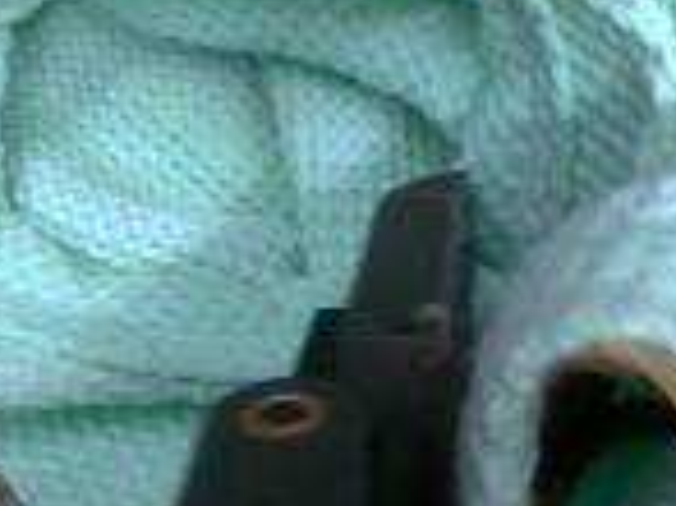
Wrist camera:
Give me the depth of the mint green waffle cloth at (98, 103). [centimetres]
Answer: Around 10.8 cm.
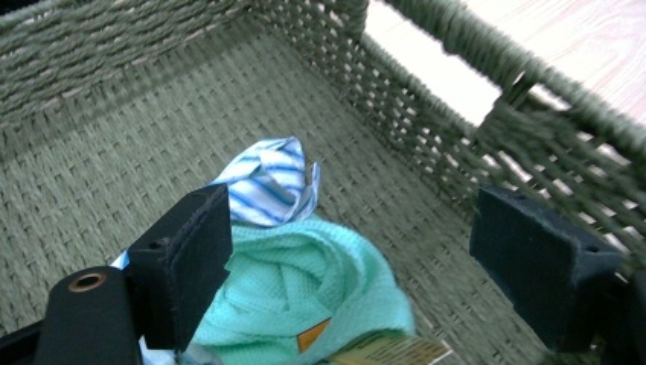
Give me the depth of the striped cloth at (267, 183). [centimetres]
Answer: Around 17.4 cm.
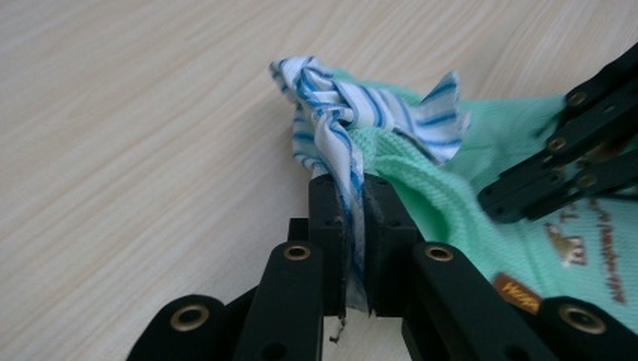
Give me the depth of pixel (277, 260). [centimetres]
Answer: Around 6.9 cm.
